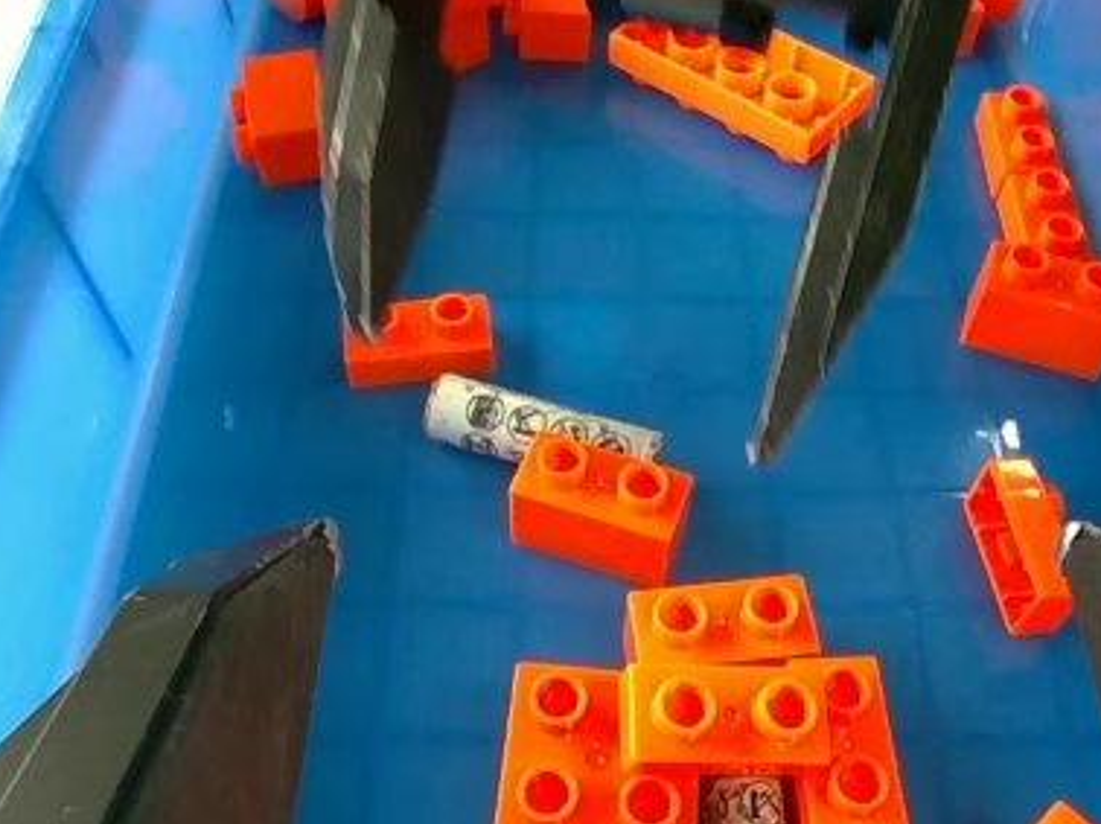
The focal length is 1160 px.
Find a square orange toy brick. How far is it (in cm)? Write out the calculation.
Pixel: (595, 508)
Edges: (514, 483), (679, 533)
Size in the image = √((679 − 514)² + (533 − 483)²) = 172 px
Actual size ≈ 3.0 cm
Depth = focal length × actual size ÷ size in the image = 1160 × 3.0 ÷ 172 = 20.2 cm
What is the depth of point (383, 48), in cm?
18.0
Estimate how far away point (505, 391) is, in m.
0.22
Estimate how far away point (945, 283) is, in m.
0.26
